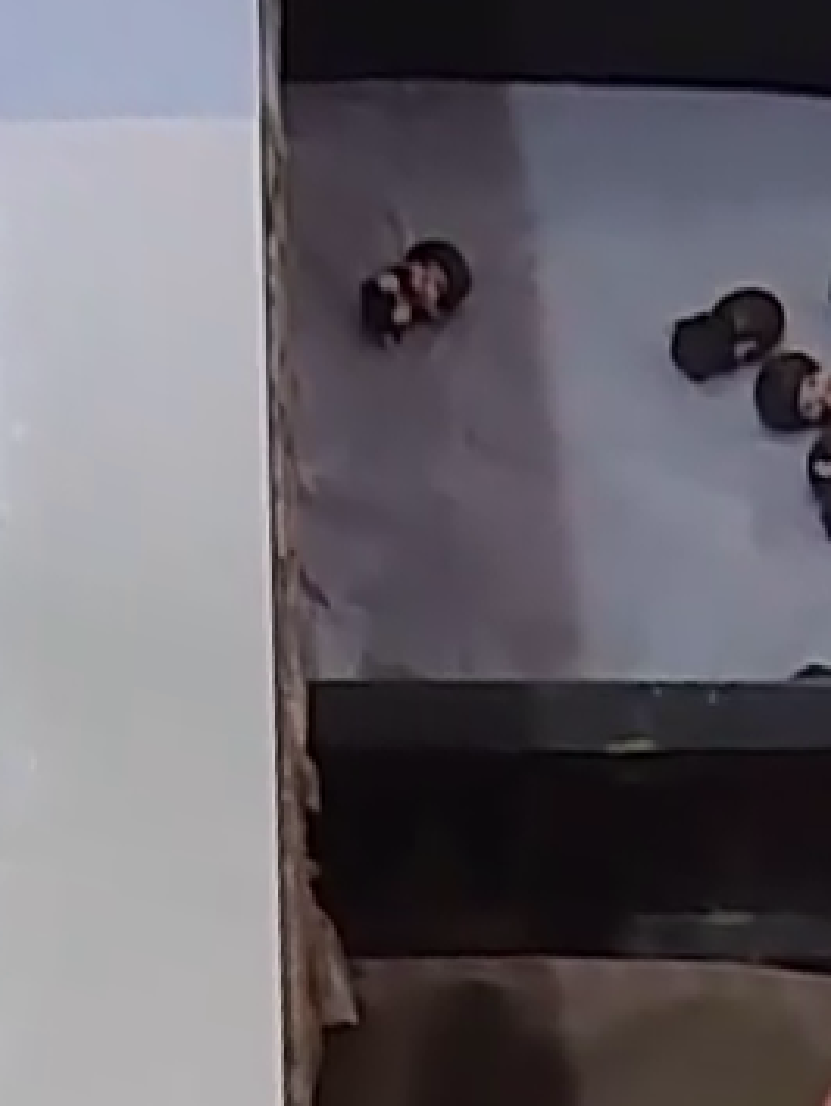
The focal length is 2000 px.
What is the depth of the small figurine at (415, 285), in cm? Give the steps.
Edges: (362, 333), (466, 258)
Actual span ≈ 4.5 cm
Span in the image = √((466 - 362)² + (333 - 258)²) = 128 px
Distance from the camera = focal length · actual span / span in the image = 2000 · 4.5 / 128 = 70.3 cm
